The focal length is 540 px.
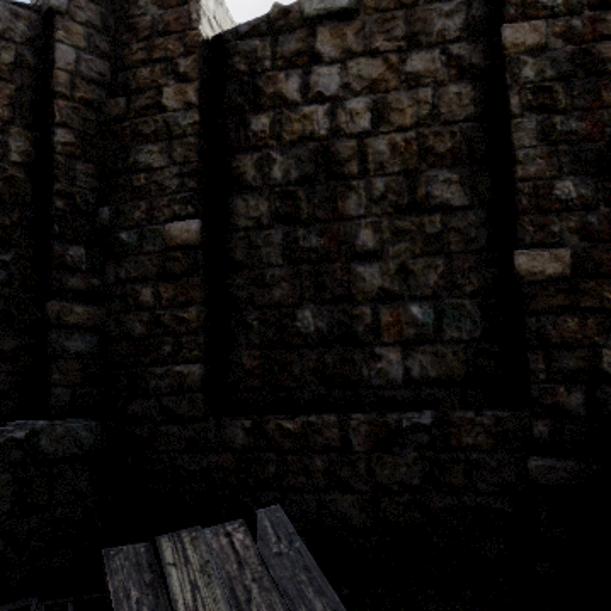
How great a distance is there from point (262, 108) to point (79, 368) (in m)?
3.72

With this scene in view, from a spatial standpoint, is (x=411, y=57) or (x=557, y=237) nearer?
(x=557, y=237)

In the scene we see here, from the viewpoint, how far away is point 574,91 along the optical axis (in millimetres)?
5375

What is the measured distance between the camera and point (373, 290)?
19.7 ft

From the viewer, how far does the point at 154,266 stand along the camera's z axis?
6534 millimetres

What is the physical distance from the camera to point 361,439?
5.56 metres

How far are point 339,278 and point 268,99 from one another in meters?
2.35

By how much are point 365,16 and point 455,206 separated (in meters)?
2.54

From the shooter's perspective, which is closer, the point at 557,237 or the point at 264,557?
the point at 264,557

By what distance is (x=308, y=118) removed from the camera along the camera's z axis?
257 inches

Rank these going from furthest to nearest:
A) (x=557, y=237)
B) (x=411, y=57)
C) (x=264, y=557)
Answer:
(x=411, y=57) > (x=557, y=237) > (x=264, y=557)

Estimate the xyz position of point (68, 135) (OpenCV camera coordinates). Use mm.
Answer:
(-2722, -1927, 6701)

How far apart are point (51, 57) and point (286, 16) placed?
2.80 m

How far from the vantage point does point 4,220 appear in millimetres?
6406

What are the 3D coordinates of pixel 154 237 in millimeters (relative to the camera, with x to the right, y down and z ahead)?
(-1752, -754, 6591)

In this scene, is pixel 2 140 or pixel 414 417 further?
pixel 2 140

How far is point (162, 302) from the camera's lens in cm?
644

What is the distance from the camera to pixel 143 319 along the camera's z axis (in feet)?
21.2

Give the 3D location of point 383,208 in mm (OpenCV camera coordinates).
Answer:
(885, -1041, 6110)

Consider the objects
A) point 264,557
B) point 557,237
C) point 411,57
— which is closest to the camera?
point 264,557

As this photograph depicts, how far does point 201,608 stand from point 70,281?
163 inches

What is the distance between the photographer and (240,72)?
6916mm

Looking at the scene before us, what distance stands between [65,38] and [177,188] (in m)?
2.20
